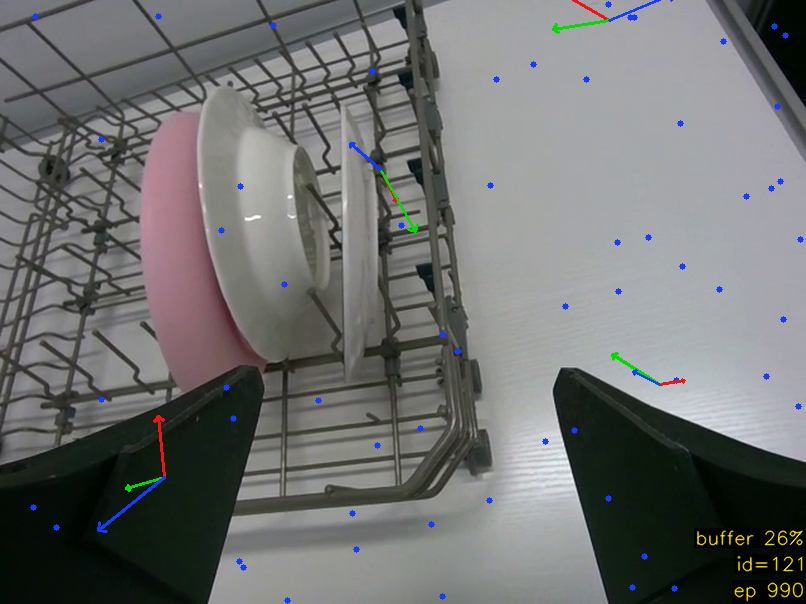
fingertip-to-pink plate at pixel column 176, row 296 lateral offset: left by 12.3 centimeters
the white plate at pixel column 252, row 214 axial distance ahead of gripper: 14.7 centimeters
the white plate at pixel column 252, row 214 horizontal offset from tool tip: left by 8.8 centimeters
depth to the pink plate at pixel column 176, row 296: 26.5 centimeters
